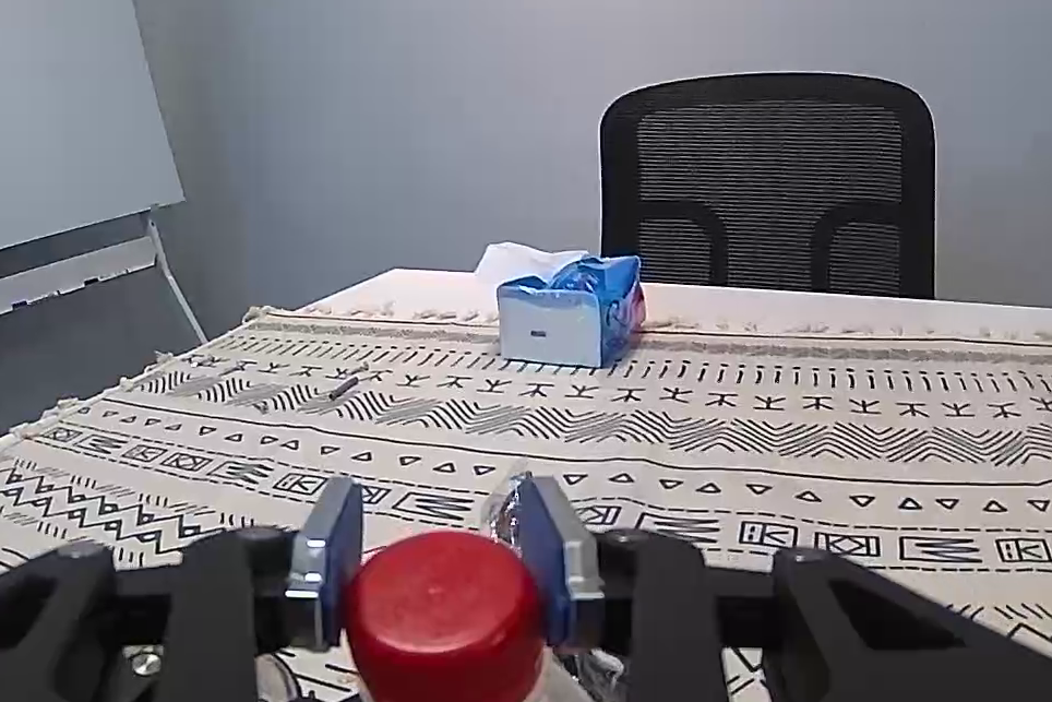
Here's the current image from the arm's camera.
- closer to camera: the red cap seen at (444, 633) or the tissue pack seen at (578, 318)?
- the red cap
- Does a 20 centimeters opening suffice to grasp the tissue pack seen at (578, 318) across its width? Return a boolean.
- true
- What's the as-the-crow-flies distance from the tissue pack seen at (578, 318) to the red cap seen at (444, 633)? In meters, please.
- approximately 0.645 meters
